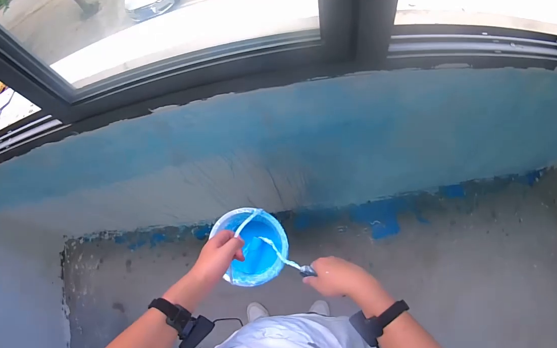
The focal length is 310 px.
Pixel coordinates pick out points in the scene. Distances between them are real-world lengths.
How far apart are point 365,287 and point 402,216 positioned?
110.8cm

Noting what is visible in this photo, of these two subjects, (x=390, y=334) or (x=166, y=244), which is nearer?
(x=390, y=334)

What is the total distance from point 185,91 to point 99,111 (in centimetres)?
19.6

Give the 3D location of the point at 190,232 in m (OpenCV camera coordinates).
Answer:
(-0.456, 0.304, 1.566)

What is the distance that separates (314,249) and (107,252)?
3.845ft

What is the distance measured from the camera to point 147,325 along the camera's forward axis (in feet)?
1.225

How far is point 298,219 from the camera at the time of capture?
1.537 m

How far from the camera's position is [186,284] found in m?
0.440

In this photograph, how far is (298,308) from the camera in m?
1.380

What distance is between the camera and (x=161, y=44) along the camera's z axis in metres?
0.734

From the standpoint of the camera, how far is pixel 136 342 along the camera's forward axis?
0.345 metres

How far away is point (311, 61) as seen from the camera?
53.6cm

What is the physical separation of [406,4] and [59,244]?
2.020m

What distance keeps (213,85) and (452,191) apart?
4.573 feet

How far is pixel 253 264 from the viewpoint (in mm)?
734

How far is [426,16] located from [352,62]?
10.26 inches

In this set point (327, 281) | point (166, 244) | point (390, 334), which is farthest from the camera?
point (166, 244)

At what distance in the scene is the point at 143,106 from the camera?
582 mm

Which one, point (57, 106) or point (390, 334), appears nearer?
point (390, 334)

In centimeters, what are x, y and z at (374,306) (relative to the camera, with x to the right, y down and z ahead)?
(15.9, 20.9, 45.3)

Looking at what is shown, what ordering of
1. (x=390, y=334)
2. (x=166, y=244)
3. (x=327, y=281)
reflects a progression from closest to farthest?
1. (x=390, y=334)
2. (x=327, y=281)
3. (x=166, y=244)

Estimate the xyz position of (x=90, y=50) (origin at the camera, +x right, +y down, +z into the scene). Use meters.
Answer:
(-0.541, -0.377, 0.747)

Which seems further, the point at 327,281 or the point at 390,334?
the point at 327,281
